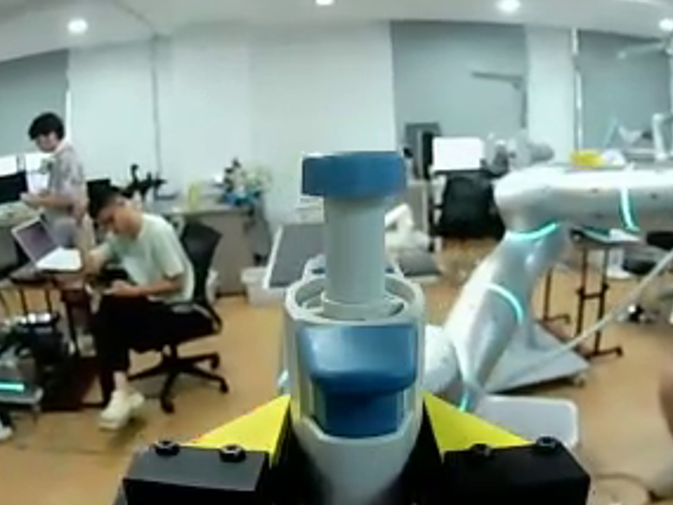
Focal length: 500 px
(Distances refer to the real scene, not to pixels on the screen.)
distance from point 650,138 to point 492,90 is roughly 6.7ft
From the camera's viewpoint, the farther of point 508,392 and point 258,253 is point 258,253.
A string stretched from point 497,22 to point 258,253 would measure 12.6ft.
Measured from the camera, point 549,112 is 18.2ft away.
Between point 629,352 and point 549,112, the distance is 12.5ft.
Point 629,352 sits 8.7ft from the camera.
The distance between the camera and point 497,22 comes out to 17.2ft.
The picture puts point 492,90 at a depth of 17.9ft.
